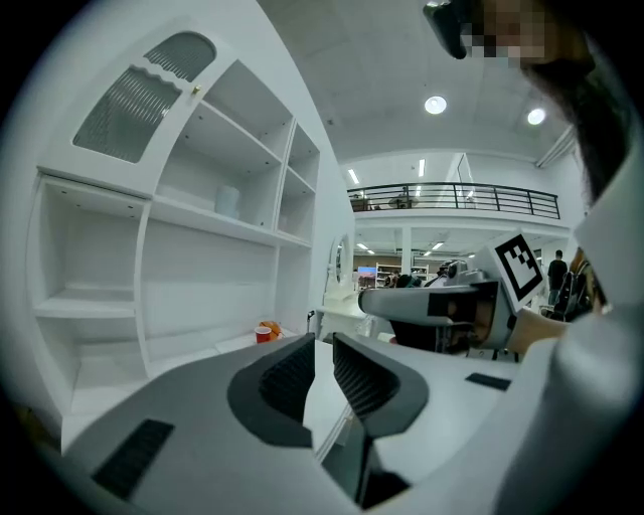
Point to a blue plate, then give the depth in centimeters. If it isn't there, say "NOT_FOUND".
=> NOT_FOUND
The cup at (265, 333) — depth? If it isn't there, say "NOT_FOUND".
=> 59.4 centimeters
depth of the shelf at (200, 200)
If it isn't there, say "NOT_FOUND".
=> 49.4 centimeters
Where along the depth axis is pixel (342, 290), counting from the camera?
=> 170.6 centimeters
